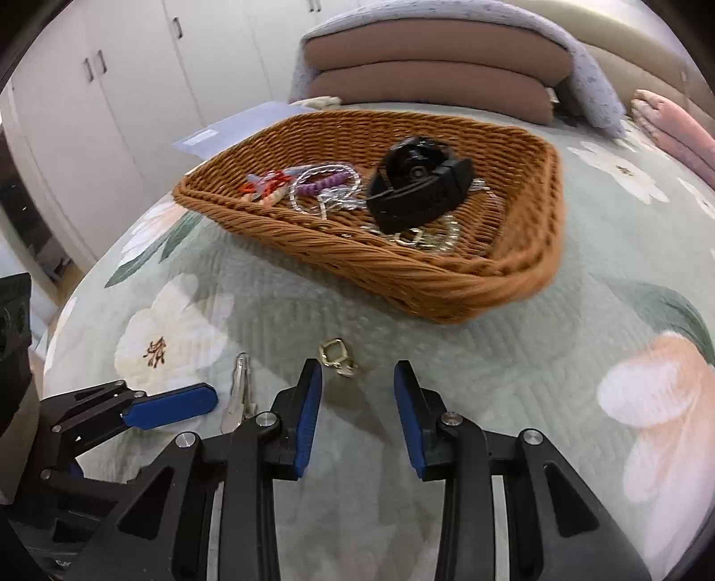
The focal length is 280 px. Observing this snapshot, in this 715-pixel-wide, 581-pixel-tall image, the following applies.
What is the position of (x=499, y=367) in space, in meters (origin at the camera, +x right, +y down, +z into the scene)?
(0.071, 0.035, 0.120)

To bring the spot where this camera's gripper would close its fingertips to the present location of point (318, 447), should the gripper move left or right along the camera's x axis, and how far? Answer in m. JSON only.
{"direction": "left", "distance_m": 0.018}

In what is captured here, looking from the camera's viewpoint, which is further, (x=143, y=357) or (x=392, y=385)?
(x=143, y=357)

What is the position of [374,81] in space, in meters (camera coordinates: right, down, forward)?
(0.041, -0.497, 0.486)

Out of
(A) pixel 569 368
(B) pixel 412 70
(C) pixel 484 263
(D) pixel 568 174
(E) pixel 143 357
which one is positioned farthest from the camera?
(B) pixel 412 70

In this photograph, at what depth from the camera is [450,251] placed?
151mm

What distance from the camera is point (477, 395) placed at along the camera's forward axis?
114 millimetres

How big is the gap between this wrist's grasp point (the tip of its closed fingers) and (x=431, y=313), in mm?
46

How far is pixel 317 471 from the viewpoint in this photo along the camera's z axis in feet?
0.341

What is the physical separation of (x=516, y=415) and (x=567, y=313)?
7.3 centimetres

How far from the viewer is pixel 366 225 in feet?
0.585

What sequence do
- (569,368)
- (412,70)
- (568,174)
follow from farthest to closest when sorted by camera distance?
(412,70)
(568,174)
(569,368)

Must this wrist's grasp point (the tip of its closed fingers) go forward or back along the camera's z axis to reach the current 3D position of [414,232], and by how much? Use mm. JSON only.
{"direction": "forward", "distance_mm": 30}

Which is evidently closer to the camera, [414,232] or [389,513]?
[389,513]

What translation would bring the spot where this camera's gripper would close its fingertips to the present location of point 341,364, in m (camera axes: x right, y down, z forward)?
(-0.009, -0.002, 0.009)

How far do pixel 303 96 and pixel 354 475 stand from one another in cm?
85.0

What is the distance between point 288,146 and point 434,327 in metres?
0.264

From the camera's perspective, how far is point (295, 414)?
8.3cm

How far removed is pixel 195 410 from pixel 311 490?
80mm

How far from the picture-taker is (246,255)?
21.3 centimetres

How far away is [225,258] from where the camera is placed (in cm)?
21.8

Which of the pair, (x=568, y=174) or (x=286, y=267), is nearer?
(x=286, y=267)

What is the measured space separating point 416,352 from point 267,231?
0.308ft

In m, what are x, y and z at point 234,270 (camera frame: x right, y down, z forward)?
(-0.098, -0.022, 0.205)

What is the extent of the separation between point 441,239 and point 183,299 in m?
0.201

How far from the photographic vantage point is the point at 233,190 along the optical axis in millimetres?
244

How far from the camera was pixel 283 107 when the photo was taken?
0.464m
